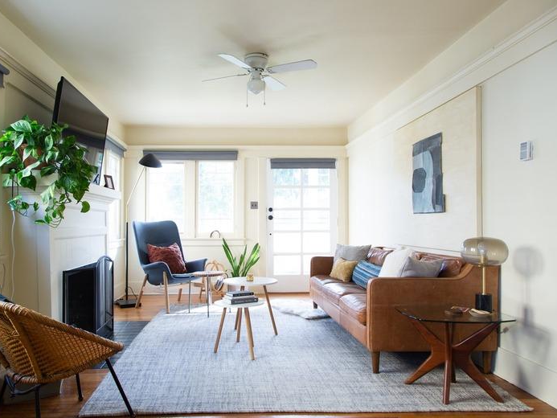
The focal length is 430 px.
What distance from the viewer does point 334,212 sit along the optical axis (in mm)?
6131

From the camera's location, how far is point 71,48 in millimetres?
3264

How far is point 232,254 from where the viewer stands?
598 cm

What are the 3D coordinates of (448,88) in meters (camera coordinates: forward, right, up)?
(3.37, 1.31, 0.93)

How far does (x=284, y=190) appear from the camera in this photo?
20.0 feet

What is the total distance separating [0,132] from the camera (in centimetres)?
266

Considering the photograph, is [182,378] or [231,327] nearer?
[182,378]

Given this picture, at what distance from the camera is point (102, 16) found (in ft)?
9.06

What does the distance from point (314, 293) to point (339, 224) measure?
1816 millimetres

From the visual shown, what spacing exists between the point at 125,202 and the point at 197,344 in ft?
10.1

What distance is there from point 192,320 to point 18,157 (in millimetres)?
2334

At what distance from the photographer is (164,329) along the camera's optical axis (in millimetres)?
3859

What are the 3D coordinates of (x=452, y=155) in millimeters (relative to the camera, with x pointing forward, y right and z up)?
(3313, 1321, 405)

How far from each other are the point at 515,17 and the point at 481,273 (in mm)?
1584

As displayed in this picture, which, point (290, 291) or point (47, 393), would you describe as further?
point (290, 291)

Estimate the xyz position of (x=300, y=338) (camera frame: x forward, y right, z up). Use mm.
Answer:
(3594, 179, -1081)

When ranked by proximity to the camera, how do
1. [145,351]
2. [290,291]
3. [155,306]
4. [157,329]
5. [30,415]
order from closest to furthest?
[30,415]
[145,351]
[157,329]
[155,306]
[290,291]

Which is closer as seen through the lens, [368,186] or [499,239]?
[499,239]

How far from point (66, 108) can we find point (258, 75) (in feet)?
4.87

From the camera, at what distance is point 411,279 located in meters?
2.81

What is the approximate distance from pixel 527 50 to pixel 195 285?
4.23 metres

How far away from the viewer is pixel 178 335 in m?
3.67

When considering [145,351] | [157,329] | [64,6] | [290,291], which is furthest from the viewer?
[290,291]
